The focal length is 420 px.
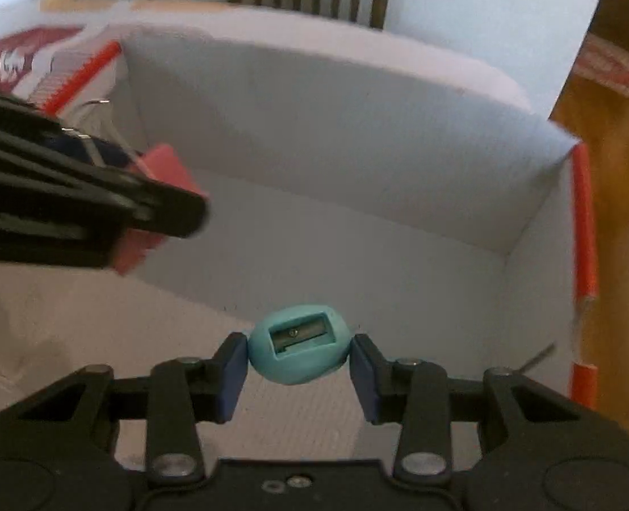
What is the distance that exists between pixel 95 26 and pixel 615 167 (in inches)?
73.38

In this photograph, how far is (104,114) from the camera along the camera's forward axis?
0.23 metres

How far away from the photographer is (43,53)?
383 mm

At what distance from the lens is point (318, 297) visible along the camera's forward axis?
25.2 cm

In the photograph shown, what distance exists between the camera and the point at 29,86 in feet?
1.22

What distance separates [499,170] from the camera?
22.3cm

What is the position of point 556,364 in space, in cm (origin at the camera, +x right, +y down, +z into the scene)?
(9.9, 4.5, 14.9)

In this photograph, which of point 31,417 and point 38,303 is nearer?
point 31,417

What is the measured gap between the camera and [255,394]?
0.22 m

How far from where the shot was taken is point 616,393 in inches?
37.48

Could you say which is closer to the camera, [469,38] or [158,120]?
[158,120]

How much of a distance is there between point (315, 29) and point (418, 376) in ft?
1.40

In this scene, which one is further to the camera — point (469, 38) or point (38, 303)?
point (469, 38)

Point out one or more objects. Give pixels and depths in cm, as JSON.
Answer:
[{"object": "teal pencil sharpener", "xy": [296, 351], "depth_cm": 12.6}, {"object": "clip", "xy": [168, 164], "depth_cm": 17.1}, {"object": "box floor", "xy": [367, 289], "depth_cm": 25.7}]

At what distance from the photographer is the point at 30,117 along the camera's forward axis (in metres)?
0.14

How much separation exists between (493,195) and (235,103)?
16.9cm

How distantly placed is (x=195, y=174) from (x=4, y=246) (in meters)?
0.24

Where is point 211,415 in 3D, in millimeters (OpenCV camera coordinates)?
(-24, 38, 93)
